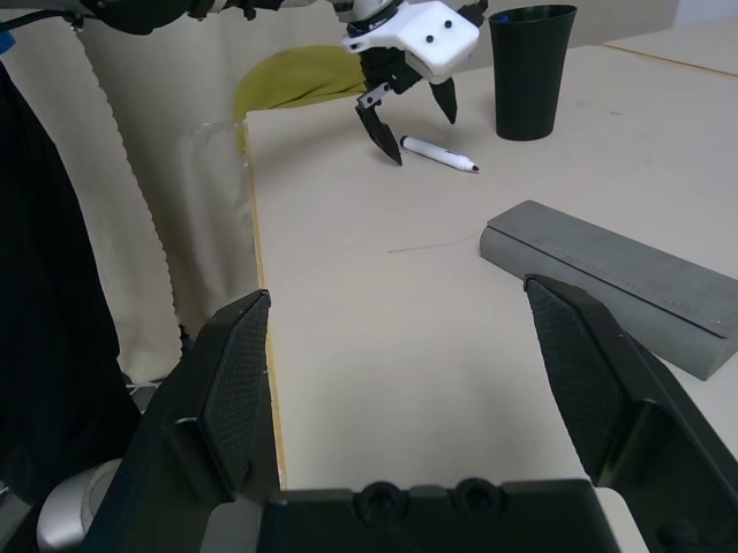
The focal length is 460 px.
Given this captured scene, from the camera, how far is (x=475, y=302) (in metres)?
0.299

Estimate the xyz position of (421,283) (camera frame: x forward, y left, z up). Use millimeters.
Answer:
(324, -42, -6)

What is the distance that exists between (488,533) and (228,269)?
123.8 cm

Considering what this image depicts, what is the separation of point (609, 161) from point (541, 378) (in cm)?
28.0

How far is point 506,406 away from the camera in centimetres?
23.3

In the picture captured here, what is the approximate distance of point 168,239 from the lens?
45.94 inches

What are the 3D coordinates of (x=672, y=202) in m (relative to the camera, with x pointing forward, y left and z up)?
(0.356, -0.247, 0.059)

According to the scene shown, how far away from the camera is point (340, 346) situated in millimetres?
287

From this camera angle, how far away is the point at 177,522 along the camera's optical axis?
0.078 m

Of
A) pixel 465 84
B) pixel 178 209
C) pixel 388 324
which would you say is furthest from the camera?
pixel 178 209

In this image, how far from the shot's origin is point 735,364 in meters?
0.231

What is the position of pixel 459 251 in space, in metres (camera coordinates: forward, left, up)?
(0.348, -0.074, 0.019)

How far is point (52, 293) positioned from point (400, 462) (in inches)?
19.37

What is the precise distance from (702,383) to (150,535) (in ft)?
0.843

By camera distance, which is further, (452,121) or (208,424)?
(452,121)

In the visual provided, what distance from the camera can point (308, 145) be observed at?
57.2 cm

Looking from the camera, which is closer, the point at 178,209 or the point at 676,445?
the point at 676,445

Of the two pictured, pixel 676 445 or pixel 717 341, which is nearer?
pixel 676 445

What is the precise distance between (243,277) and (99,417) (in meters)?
0.631

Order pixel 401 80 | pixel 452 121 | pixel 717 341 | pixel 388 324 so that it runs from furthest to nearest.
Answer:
1. pixel 452 121
2. pixel 401 80
3. pixel 388 324
4. pixel 717 341

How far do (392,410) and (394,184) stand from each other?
26.8cm

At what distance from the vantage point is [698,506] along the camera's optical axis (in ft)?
0.227

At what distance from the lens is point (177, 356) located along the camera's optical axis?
1.290 m
